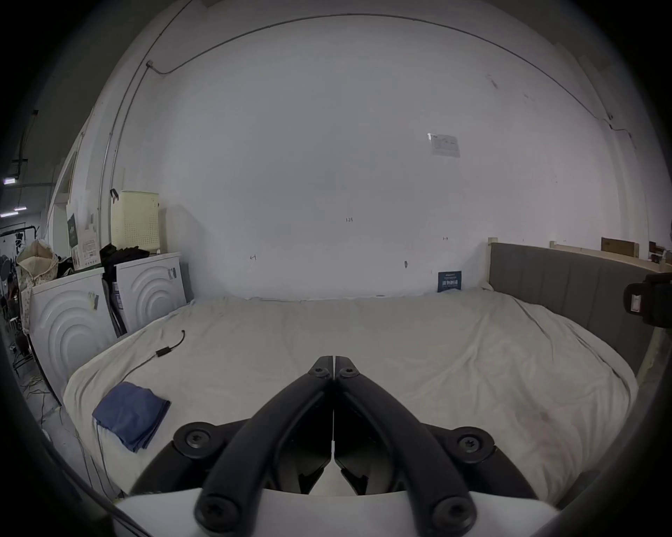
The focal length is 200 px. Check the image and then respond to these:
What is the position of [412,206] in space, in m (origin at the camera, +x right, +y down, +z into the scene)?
(0.462, -0.386, 1.122)

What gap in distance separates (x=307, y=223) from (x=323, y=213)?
11.3cm

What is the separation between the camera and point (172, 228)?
50.05 inches

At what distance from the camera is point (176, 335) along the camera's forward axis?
2.106 ft

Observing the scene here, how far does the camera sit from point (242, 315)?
2.918 ft

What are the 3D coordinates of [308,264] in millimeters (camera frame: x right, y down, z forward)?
(-174, -32, 1227)

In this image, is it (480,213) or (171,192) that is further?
(171,192)

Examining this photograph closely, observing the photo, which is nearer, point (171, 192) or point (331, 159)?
point (331, 159)

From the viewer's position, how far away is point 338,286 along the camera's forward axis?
123.3 cm

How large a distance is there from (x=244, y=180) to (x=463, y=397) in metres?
1.52

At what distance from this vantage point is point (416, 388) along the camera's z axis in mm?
396

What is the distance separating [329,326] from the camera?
0.78 m

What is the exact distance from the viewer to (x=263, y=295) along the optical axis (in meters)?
1.28

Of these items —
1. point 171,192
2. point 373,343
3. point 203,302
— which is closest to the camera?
point 373,343

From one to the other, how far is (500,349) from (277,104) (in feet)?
5.88

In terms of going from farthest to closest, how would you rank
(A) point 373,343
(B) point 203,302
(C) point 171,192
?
1. (C) point 171,192
2. (B) point 203,302
3. (A) point 373,343

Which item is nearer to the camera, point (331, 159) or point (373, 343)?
point (373, 343)

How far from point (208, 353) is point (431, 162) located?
1512mm

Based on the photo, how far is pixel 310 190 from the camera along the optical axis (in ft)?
3.77

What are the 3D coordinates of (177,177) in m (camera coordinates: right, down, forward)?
(-1.322, -0.768, 1.193)

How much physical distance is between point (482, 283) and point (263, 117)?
6.190 ft

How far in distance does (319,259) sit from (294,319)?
465mm

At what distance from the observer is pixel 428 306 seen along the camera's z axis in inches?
35.49
